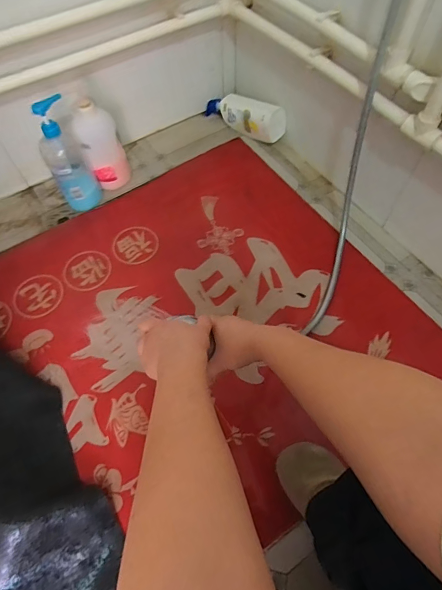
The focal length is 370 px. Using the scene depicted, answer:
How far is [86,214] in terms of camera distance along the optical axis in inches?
37.21

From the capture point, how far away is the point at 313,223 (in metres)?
0.91

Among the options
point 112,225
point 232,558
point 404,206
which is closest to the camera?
point 232,558

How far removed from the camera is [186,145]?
1.03 meters

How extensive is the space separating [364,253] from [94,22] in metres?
0.78

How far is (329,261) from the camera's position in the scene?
84.1cm

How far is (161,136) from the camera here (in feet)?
3.55

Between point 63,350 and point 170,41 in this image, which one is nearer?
point 63,350

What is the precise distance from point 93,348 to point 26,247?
1.114ft

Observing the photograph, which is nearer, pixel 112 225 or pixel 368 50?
pixel 368 50

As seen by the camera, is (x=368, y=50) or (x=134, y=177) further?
(x=134, y=177)

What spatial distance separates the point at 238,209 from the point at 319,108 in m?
0.30

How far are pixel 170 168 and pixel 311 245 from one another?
41.6 cm

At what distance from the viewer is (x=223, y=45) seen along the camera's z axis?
1007mm

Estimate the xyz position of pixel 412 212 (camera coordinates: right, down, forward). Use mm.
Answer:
(416, -179, 807)

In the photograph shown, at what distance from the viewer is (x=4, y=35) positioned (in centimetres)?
73.9

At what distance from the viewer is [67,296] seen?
2.667 ft

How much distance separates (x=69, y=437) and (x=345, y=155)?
841 millimetres

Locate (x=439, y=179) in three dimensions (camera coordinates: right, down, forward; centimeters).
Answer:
(41.1, -21.7, 70.0)

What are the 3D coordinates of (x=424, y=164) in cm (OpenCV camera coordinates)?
(39.0, -25.0, 71.2)

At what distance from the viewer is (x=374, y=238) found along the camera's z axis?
88.0 centimetres

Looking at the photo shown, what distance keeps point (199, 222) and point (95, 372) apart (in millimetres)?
422

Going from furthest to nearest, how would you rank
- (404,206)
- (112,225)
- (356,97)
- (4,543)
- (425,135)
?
(112,225) > (404,206) > (356,97) > (425,135) > (4,543)
